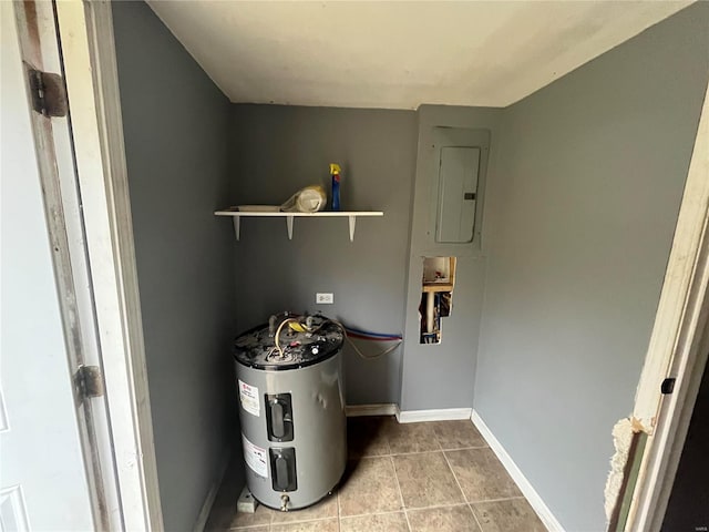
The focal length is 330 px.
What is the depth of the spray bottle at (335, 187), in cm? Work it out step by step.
Endpoints: (335, 163), (335, 211)
Real span ≈ 30.2 cm
Span in the image = 211 - 163 = 48 px
Depth = focal length × real span / span in the image = 330 × 30.2 / 48 = 207.6 cm
